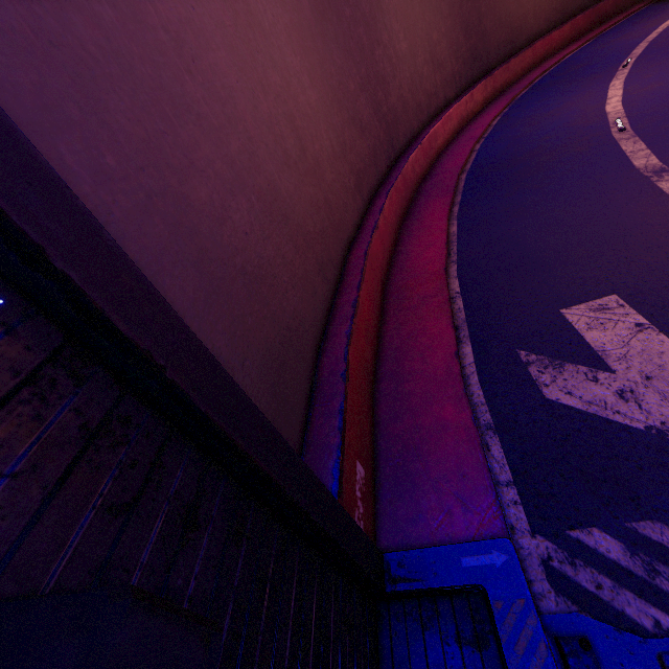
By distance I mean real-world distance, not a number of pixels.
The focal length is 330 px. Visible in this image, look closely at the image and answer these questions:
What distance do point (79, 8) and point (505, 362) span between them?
6.92 meters

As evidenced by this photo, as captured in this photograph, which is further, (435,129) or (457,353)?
(435,129)

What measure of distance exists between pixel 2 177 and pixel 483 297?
25.3 ft

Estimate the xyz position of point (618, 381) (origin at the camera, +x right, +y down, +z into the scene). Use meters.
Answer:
(4.15, 0.68, 4.89)

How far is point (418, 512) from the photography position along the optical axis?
4516 mm

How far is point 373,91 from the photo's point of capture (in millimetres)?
12250

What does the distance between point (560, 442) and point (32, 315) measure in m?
5.62

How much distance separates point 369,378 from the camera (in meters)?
6.44

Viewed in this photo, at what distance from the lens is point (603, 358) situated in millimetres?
5242

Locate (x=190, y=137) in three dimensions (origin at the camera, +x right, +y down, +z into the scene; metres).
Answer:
(-1.72, -2.36, 4.00)

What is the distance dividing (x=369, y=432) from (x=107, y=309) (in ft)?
15.3

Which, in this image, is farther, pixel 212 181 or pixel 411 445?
pixel 411 445

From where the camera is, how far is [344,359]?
5.56 meters

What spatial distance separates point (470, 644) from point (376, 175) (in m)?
12.3

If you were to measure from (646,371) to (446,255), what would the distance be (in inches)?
212

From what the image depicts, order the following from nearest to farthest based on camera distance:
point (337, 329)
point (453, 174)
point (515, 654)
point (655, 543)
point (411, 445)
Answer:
point (515, 654) < point (655, 543) < point (411, 445) < point (337, 329) < point (453, 174)

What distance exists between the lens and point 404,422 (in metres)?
5.68

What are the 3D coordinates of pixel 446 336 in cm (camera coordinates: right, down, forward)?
(229, 3, 683)

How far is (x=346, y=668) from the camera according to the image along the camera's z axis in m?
2.89

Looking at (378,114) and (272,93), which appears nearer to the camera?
(272,93)

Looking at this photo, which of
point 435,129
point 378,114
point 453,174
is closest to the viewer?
point 378,114

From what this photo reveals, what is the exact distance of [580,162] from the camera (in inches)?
407

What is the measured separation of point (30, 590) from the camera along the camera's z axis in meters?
1.17
